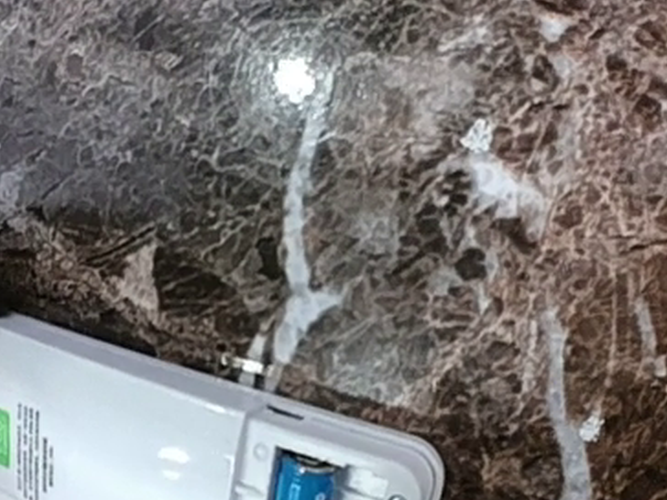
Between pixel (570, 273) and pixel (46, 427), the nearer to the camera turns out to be pixel (570, 273).
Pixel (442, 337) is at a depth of 112 mm.
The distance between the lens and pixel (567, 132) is 103 mm.
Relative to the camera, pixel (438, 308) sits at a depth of 112 mm.
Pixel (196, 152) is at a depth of 130 mm.
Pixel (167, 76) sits 133 mm from the camera.
